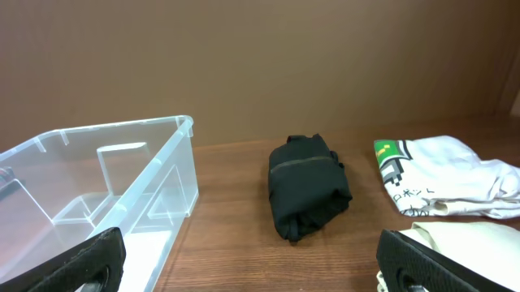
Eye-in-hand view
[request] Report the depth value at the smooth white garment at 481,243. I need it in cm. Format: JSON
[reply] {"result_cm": 22.5}
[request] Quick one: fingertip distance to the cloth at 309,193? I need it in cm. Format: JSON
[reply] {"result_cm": 23.6}
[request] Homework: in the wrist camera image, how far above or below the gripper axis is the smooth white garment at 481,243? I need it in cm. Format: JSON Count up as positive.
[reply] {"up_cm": -10.0}
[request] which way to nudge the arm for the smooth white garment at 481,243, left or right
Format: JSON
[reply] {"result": "right"}
